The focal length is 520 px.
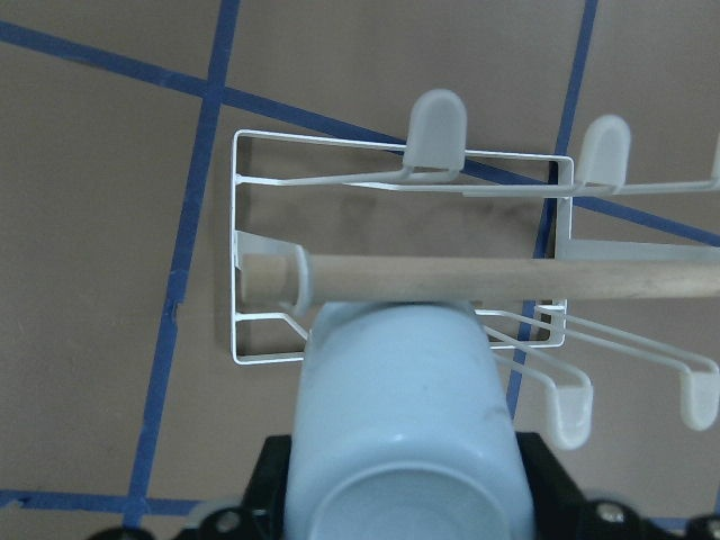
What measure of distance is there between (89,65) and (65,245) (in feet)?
0.308

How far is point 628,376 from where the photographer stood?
399 millimetres

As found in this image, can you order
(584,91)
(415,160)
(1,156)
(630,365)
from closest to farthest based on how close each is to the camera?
(415,160) → (1,156) → (584,91) → (630,365)

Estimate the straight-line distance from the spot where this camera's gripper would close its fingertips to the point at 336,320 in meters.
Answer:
0.047

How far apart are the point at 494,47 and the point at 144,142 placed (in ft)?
0.734

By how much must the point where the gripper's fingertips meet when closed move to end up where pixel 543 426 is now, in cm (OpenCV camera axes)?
(12.1, 5.6, 22.0)

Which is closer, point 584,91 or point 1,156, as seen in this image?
point 1,156

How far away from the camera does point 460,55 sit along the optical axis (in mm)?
331

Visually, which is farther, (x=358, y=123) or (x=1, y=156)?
(x=358, y=123)

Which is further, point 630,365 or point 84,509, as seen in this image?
point 630,365

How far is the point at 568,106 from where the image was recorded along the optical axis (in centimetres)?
36.0

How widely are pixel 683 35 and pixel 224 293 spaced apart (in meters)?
0.377

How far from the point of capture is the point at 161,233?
28.8 cm

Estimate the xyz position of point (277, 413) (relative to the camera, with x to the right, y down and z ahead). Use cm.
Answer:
(-5.1, 8.7, 31.9)

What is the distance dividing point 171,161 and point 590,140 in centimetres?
21.1

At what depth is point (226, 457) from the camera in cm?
31.2

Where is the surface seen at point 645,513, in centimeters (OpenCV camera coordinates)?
(23.0, 19.6, 42.0)

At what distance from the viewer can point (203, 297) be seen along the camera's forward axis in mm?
298

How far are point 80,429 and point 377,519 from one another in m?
0.231

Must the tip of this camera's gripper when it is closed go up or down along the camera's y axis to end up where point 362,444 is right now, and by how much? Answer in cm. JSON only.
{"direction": "up", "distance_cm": 1.9}

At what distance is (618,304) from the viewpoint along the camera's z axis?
0.390 meters

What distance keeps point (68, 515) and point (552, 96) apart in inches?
15.51

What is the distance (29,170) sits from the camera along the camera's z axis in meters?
0.265

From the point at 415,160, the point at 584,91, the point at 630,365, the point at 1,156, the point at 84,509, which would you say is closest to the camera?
the point at 415,160

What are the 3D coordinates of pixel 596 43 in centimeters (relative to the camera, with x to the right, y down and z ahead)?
(16.3, -15.8, 36.1)

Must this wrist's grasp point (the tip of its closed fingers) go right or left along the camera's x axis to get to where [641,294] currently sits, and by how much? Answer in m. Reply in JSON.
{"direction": "right", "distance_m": 0.080}

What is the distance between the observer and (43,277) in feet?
0.893
